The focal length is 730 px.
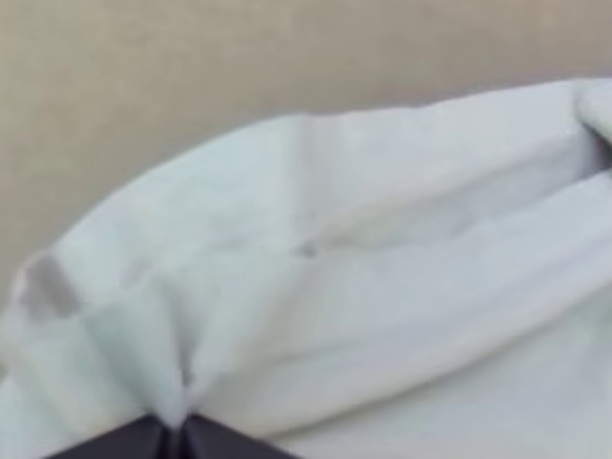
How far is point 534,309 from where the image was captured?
8.80 inches

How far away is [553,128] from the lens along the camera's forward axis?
24.2 centimetres

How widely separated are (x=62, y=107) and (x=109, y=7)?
0.133 feet

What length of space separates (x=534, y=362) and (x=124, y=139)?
0.492 feet

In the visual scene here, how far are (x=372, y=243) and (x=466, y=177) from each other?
3.7cm

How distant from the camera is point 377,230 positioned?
22.2 cm

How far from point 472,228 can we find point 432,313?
3.2 centimetres

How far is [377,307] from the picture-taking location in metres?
0.21

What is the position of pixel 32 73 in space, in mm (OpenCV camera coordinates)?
(-88, -52, 226)

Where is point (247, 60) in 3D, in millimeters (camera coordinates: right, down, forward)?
(-19, -57, 242)

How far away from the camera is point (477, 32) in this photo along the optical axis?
26.4cm

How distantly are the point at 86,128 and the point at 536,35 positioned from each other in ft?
0.57

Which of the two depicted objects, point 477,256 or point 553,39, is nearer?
point 477,256

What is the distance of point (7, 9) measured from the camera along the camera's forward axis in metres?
0.23

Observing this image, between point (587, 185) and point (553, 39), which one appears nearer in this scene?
point (587, 185)

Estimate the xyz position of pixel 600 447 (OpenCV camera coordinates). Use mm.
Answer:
(99, 69, 220)

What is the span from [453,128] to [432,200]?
0.084ft

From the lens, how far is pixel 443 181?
226 mm

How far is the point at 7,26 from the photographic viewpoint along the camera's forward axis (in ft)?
0.75

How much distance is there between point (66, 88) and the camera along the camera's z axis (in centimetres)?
22.7
